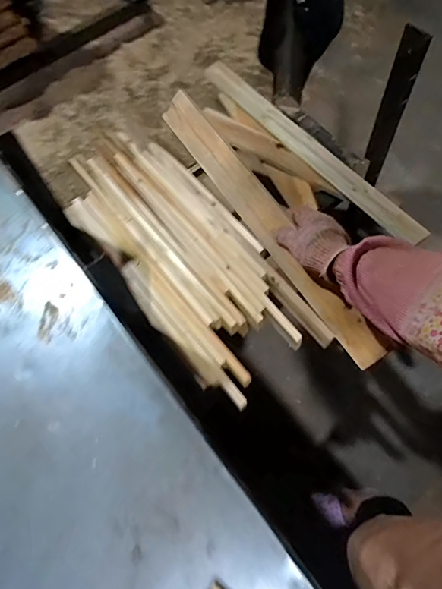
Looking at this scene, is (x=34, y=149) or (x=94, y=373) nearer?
(x=94, y=373)

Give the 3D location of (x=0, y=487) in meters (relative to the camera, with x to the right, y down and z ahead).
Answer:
(-0.271, 0.238, 0.533)

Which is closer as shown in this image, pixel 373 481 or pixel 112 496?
pixel 112 496

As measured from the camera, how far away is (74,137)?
1561 millimetres

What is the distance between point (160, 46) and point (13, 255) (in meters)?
1.379

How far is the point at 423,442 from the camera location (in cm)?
112.1

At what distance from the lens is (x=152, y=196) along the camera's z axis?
896 mm

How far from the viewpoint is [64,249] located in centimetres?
65.9

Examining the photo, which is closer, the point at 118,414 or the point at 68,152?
the point at 118,414

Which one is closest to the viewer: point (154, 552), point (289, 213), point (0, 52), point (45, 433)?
point (154, 552)

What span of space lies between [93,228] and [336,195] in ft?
1.659

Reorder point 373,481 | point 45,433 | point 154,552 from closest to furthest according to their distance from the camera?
point 154,552, point 45,433, point 373,481

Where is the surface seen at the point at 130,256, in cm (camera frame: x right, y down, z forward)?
(-17.6, -7.3, 84.3)

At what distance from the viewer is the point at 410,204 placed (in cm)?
143.9

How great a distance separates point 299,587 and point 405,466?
0.767 m

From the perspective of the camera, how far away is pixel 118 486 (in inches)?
20.75

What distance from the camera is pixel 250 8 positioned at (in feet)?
5.954

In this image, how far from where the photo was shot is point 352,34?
5.444 feet

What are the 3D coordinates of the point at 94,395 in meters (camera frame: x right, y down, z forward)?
(-0.167, 0.134, 0.572)

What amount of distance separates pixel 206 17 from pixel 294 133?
1.099 metres

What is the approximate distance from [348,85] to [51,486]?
62.88 inches

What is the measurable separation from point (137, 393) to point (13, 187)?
1.298 ft

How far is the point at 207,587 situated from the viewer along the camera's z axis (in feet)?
1.611
